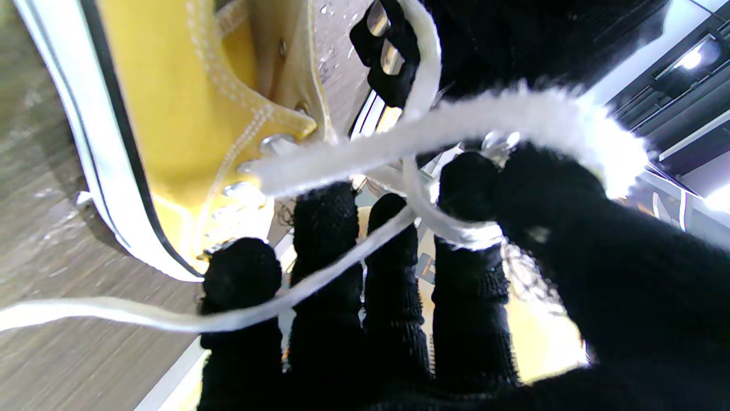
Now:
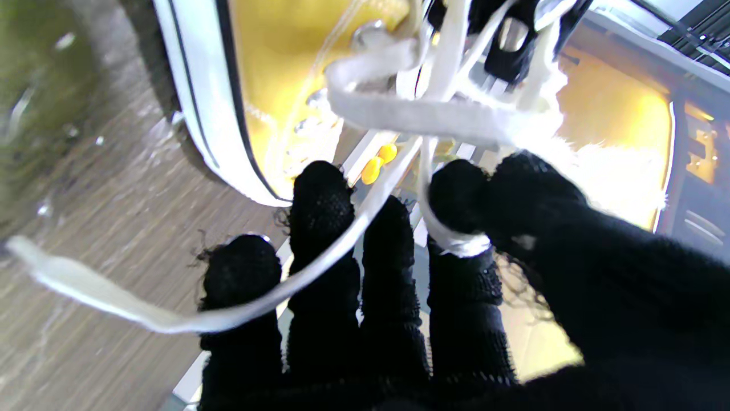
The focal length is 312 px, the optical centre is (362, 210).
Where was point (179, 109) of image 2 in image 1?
[86, 190]
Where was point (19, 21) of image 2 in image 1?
out of view
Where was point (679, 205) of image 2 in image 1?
hidden
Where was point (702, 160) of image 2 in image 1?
hidden
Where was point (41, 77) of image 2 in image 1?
out of view
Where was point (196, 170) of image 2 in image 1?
[106, 247]
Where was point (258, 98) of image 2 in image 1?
[167, 191]
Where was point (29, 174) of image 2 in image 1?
out of view
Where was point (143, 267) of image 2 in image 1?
[26, 355]
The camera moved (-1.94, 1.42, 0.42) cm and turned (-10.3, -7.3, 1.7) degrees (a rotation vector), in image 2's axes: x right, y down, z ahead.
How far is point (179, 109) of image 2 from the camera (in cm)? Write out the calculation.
Same point in image 1: (86, 190)
Lens distortion: small
With the camera's turn undone = (86, 190) rotated by (10.3, 7.3, -1.7) degrees = (143, 144)
Parallax in x = 143 - 179 = -36 px
Pixels from centre = 143 - 362 = -219 px
Depth = (focal length * move right - pixels from centre * move ahead) / parallax = (312 * (-1.94) - (-219) * 0.42) / (-36) = (-605.28 - (-91.98)) / (-36) = -513.3 / (-36) = 14.3 cm
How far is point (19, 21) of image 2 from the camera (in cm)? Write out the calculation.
Same point in image 1: out of view, so can't triangulate
Depth by eye ≈ 7.2 cm
